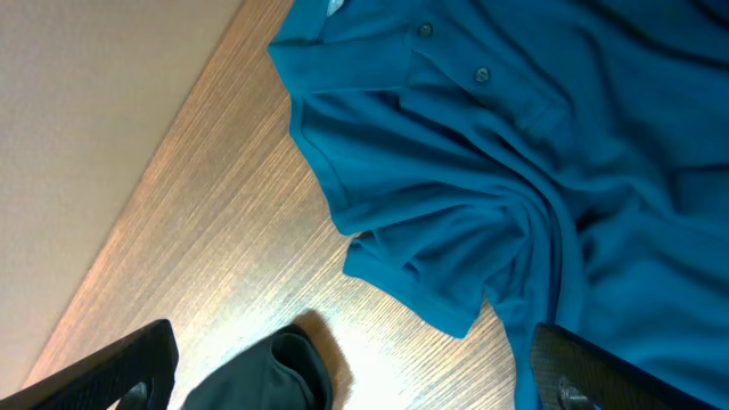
In the wrist camera image, the vertical offset of the blue shirt near (509, 124) from the gripper's pointing line is one centimetre up.
Ignoring sideways offset, the blue shirt near (509, 124) is ahead of the fingertips along the gripper's pointing direction by twenty-one centimetres.
The left/right displacement of the blue shirt near (509, 124) relative to the tool tip is eleven centimetres to the right.
